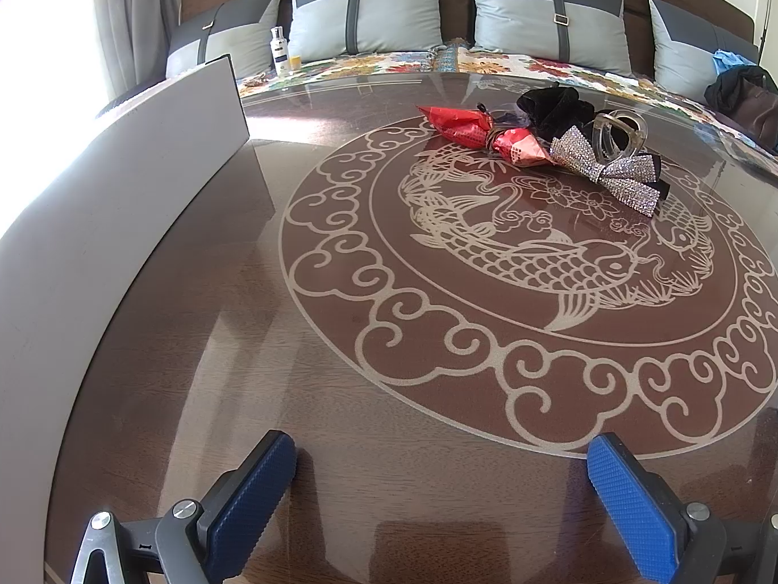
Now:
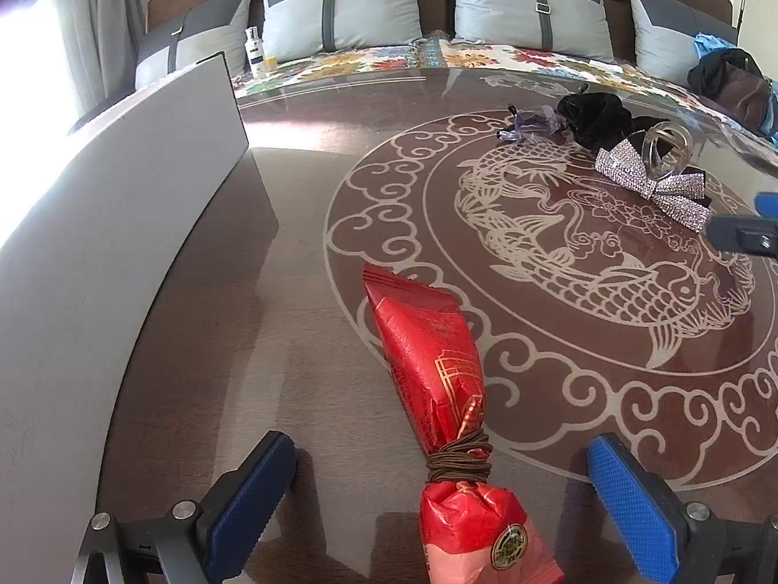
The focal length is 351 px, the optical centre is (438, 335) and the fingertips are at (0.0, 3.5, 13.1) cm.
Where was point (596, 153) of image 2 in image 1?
[550, 143]
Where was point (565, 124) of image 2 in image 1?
[530, 119]
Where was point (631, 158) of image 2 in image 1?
[579, 143]
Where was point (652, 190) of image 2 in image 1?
[598, 173]
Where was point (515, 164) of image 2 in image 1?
[469, 154]
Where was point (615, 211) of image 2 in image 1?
[557, 195]
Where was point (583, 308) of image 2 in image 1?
[488, 272]
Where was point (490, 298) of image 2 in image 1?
[401, 260]
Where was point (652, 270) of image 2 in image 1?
[581, 246]
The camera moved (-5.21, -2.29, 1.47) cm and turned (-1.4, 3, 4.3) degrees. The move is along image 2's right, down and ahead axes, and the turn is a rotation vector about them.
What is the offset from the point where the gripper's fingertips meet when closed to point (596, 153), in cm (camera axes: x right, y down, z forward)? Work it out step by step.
Match in image 1: (550, 143)
Lens distortion: too large to triangulate
Estimated depth ≈ 21.1 cm
Right of the camera ≈ 11.5 cm
Down from the camera ≈ -13.2 cm
From the fingertips = (right, down, depth) - fingertips = (11.5, -13.2, 21.1) - (0.0, 3.5, 13.1) = (11.5, -16.7, 8.0) cm
Between the fingers? no
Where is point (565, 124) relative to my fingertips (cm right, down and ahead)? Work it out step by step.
Match in image 1: (530, 119)
Lens distortion: too large to triangulate
Estimated depth ≈ 24.8 cm
Right of the camera ≈ 11.0 cm
Down from the camera ≈ -18.2 cm
From the fingertips = (right, down, depth) - fingertips = (11.0, -18.2, 24.8) - (0.0, 3.5, 13.1) = (11.0, -21.7, 11.7) cm
Between the fingers? no
